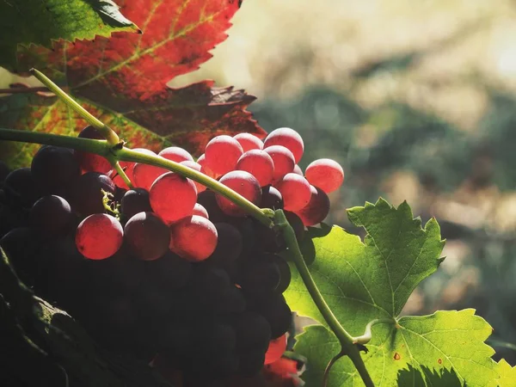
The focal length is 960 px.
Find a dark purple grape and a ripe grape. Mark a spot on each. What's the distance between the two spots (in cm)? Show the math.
Dark purple grape: pixel (54, 169), depth ≈ 30.8 cm
Ripe grape: pixel (173, 197), depth ≈ 30.1 cm
Offset across the image ≈ 4.0 cm
Depth offset = 30.8 - 30.1 = 0.7 cm
Distance = √(offset across the image² + depth offset²) = √(4.0² + 0.7²) = 4.1 cm
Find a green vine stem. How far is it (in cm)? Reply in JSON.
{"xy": [77, 107], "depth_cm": 32.0}
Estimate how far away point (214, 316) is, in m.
0.303
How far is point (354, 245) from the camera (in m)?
0.347
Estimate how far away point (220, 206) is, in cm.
31.9
